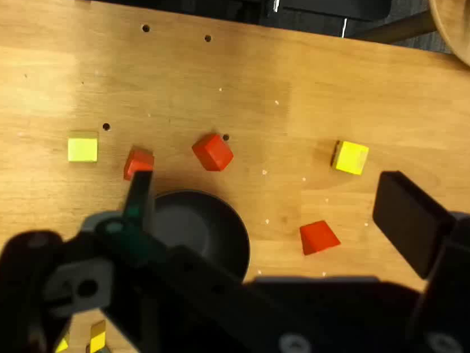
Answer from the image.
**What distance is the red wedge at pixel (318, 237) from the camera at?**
0.588 m.

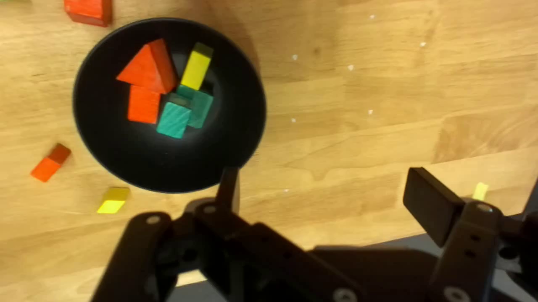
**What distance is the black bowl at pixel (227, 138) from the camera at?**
0.352 m.

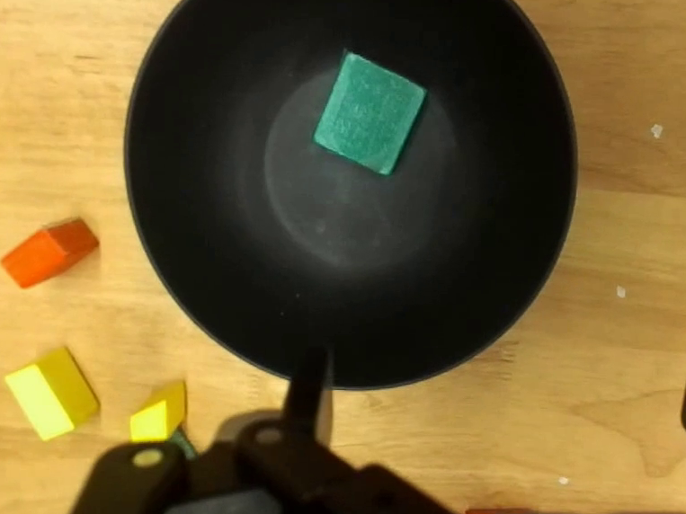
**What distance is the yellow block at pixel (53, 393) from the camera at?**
0.319 m.

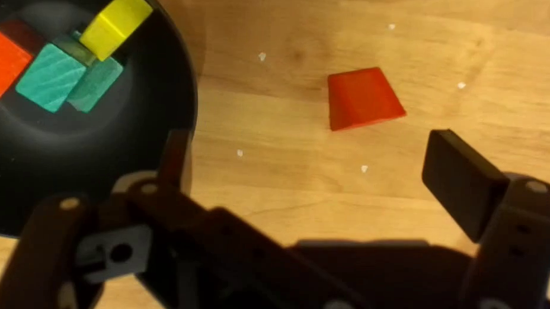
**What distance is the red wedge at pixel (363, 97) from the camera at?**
0.303 m.

